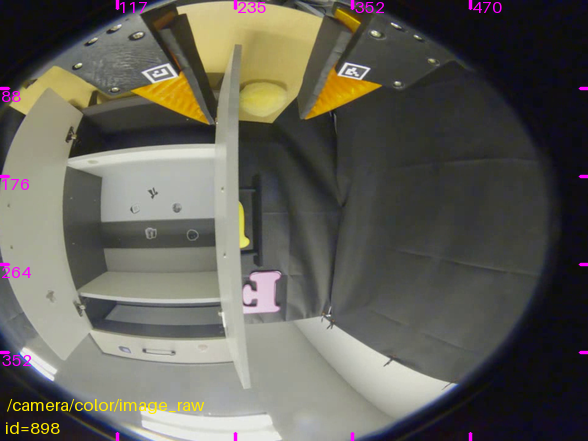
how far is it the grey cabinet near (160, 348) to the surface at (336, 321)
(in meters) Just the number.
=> 1.213
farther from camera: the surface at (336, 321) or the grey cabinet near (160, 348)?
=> surface at (336, 321)
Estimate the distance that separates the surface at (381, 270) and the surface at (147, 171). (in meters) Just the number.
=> 1.199
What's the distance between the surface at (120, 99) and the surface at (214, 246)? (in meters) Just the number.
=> 0.725
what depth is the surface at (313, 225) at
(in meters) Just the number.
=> 1.105
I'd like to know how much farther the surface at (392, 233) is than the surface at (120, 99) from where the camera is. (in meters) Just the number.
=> 0.539
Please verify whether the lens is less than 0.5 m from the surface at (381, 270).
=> nope
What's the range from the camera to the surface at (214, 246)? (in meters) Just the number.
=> 0.735
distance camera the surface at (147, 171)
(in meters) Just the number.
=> 0.602
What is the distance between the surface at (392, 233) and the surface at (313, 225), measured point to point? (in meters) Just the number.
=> 0.445
